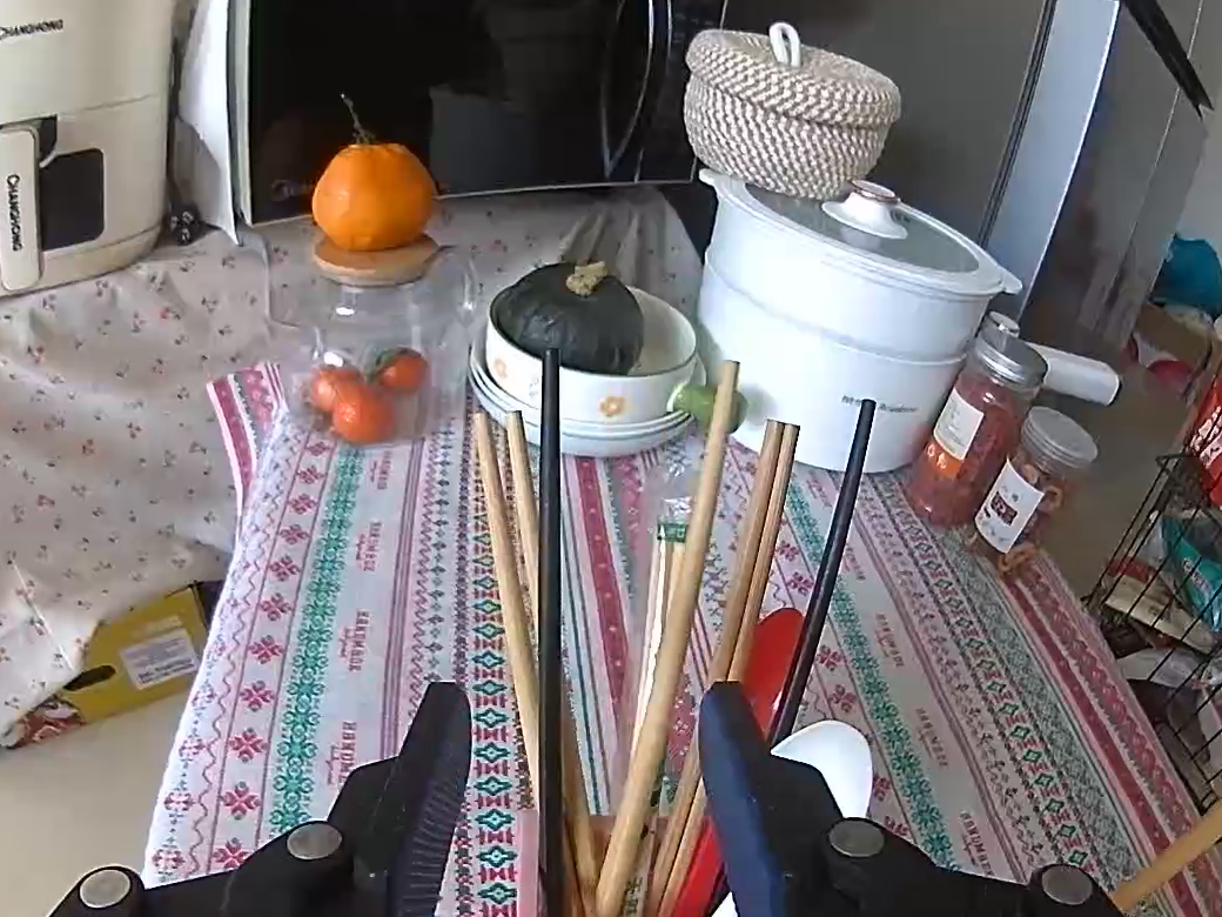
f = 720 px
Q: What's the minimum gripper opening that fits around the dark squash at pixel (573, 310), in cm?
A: Approximately 10.3 centimetres
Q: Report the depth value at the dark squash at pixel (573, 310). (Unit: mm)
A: Approximately 466 millimetres
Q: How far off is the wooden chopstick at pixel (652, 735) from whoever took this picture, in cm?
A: Approximately 19.1 centimetres
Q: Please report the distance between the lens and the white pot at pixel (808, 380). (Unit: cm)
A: Approximately 48.4 centimetres
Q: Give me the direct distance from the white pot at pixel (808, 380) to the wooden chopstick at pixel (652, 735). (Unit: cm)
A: Approximately 35.9 centimetres
